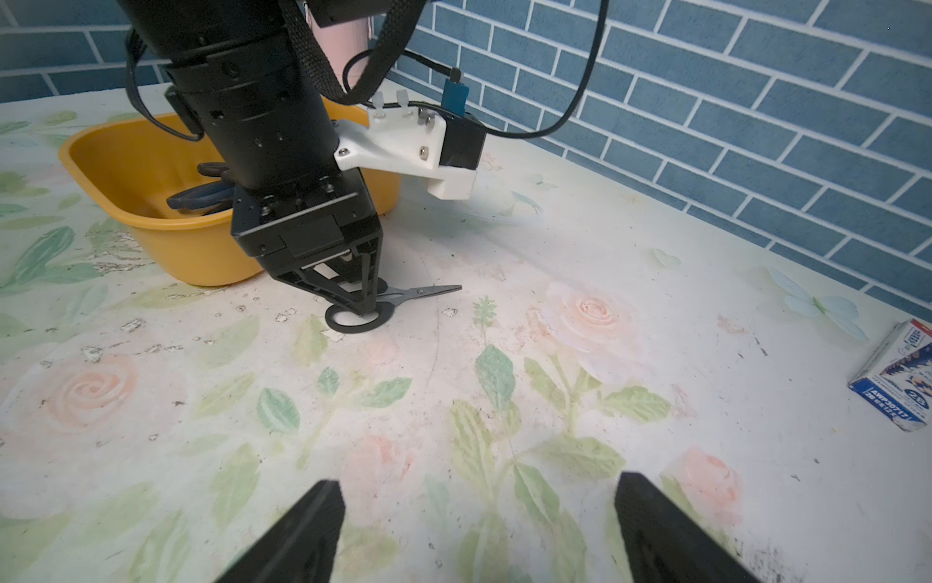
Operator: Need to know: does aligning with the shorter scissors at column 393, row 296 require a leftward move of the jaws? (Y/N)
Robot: Y
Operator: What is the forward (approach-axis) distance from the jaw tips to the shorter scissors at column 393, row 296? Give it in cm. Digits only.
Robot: 19.4
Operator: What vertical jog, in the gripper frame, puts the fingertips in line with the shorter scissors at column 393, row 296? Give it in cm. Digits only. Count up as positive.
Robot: -3.5
